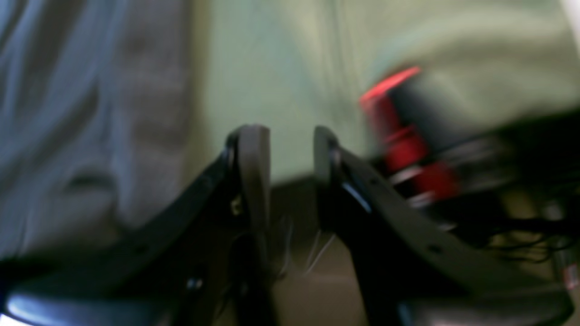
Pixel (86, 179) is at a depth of 17.2 cm.
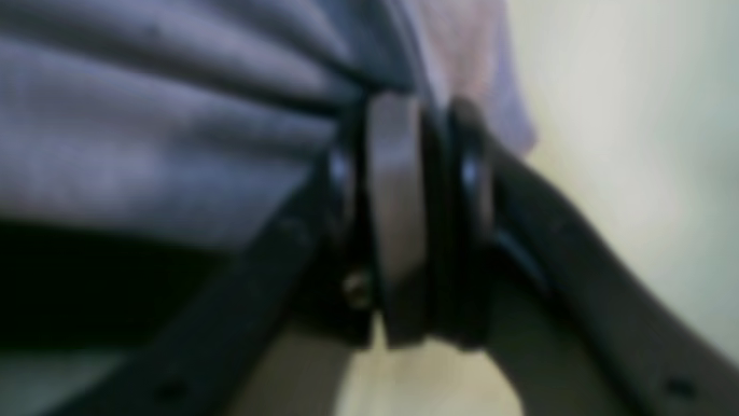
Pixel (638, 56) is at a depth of 18.1 cm.
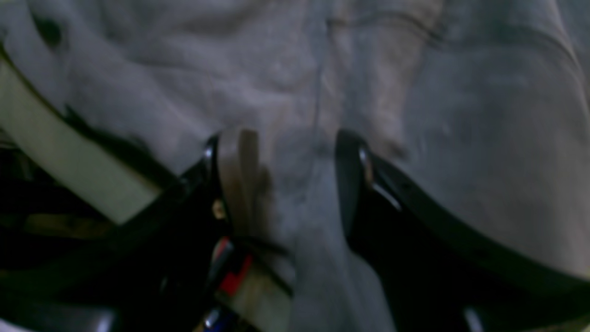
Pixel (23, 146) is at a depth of 18.4 cm.
